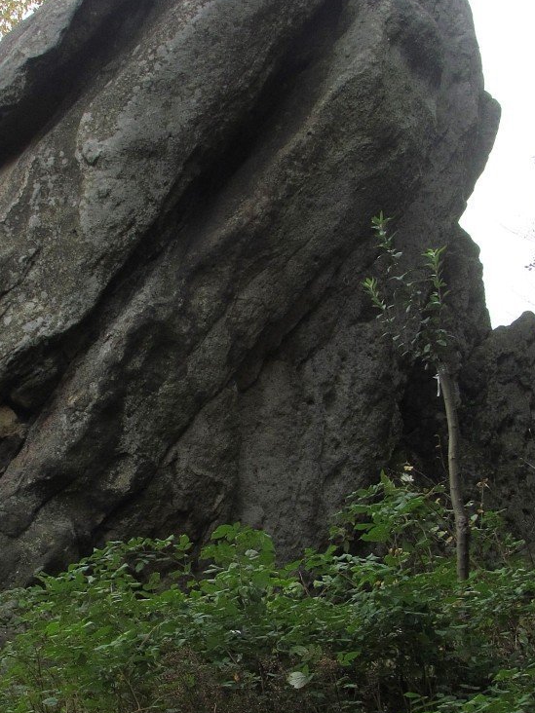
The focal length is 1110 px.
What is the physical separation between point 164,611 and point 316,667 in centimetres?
118

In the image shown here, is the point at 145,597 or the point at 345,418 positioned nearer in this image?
the point at 145,597

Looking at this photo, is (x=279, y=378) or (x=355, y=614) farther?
(x=279, y=378)

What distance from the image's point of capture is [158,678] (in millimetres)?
6719

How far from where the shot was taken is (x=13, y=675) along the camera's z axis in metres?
7.67

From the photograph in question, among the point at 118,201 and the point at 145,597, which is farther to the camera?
the point at 118,201

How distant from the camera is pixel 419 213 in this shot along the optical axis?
1494cm

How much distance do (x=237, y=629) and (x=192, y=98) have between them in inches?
318

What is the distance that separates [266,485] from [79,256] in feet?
11.6

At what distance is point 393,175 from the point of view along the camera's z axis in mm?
13996

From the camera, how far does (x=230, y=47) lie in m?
13.4

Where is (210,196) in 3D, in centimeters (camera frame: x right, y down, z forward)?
(-71, -195, 1382)

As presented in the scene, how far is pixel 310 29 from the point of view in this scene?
47.5 feet

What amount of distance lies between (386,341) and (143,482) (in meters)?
3.59

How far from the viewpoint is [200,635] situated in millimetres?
6653

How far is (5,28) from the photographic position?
2607 centimetres

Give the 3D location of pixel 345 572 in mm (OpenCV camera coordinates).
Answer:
(505, 1410, 7250)

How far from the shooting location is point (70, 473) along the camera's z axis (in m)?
13.0

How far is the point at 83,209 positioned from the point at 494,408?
592cm

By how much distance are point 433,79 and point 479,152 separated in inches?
69.4

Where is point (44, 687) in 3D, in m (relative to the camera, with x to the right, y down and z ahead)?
(-1.55, 2.31, 7.51)
